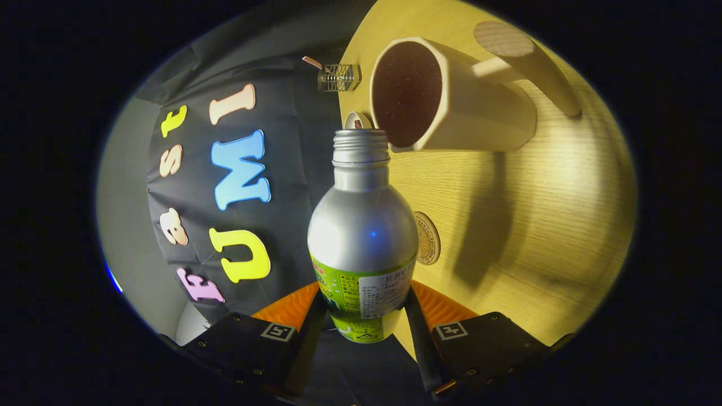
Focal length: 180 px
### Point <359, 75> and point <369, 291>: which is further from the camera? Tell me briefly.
Point <359, 75>, I'd say.

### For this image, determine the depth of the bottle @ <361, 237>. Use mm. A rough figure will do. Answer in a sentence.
The camera is 79 millimetres from the bottle @ <361, 237>.

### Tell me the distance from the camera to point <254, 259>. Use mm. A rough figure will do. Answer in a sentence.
It's 689 millimetres away.

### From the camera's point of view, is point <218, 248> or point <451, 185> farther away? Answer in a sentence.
The more distant is point <218, 248>.

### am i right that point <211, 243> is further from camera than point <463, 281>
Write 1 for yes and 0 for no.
1

